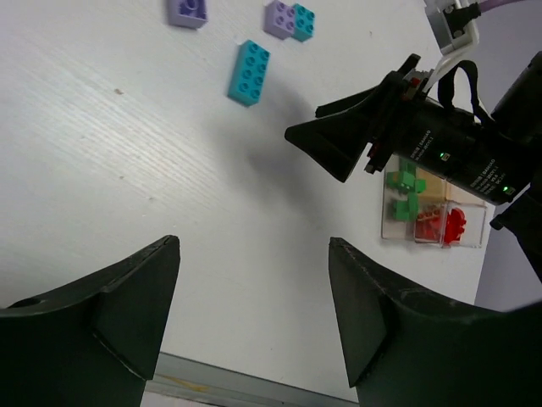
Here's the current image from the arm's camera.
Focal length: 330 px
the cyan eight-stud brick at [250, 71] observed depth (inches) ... 14.4
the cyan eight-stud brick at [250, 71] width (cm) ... 3.7
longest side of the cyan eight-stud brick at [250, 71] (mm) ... 68
